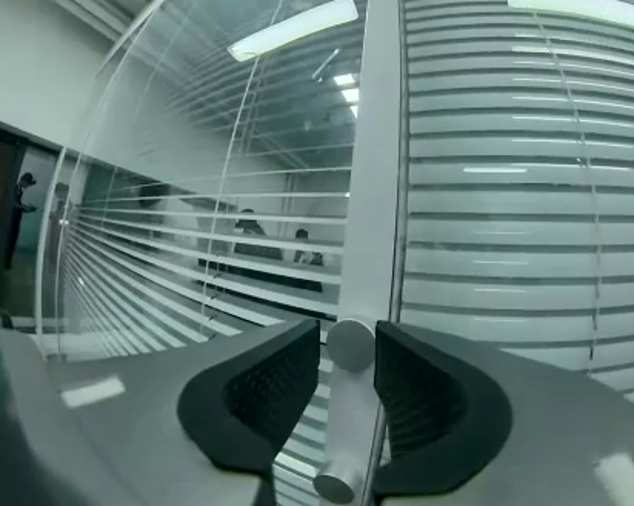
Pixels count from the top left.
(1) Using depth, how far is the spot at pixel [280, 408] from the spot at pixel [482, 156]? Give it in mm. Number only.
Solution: 180
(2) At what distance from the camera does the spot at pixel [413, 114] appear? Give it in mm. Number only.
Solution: 143
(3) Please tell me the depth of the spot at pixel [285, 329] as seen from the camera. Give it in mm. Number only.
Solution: 95
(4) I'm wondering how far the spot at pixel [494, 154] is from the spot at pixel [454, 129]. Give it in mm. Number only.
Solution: 33
